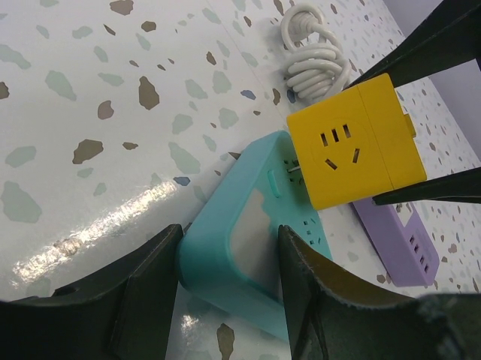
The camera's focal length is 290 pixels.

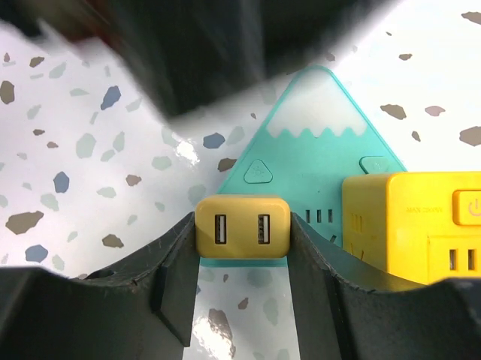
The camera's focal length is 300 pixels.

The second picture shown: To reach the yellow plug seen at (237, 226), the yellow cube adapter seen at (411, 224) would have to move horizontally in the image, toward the left.
